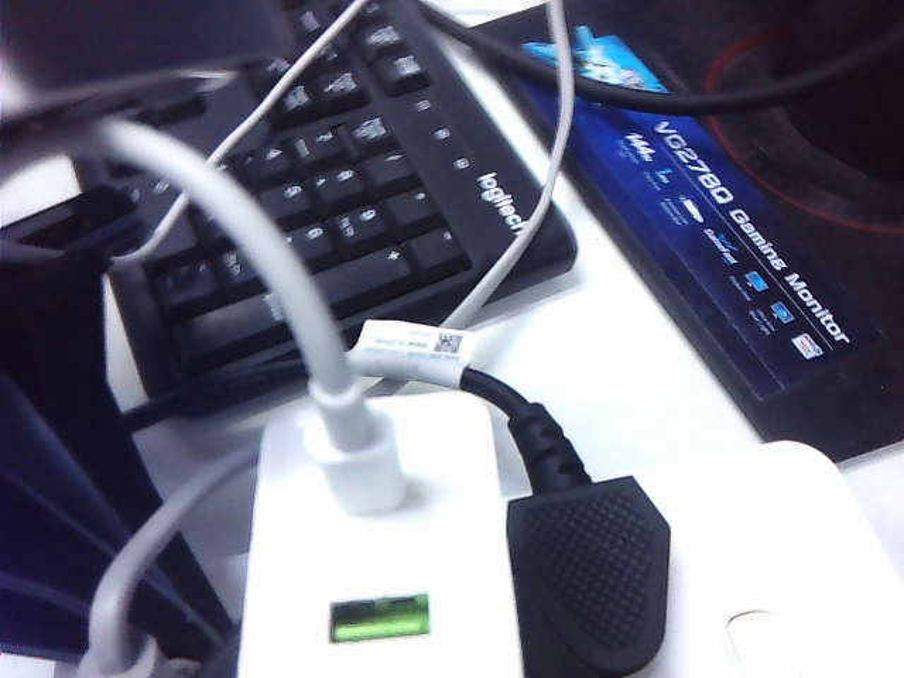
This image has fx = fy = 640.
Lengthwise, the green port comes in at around 1.2 cm.
